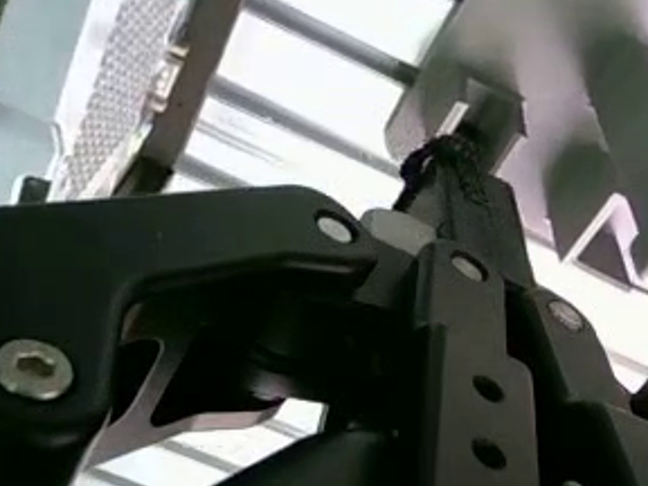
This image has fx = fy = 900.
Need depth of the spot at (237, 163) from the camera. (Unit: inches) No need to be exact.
15 in
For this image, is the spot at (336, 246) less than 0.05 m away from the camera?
no
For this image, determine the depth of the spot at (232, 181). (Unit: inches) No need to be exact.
16 in
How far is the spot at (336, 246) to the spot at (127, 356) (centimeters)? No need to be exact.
3 cm
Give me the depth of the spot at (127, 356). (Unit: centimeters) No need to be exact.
10 cm
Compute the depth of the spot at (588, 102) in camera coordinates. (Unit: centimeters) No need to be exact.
35 cm
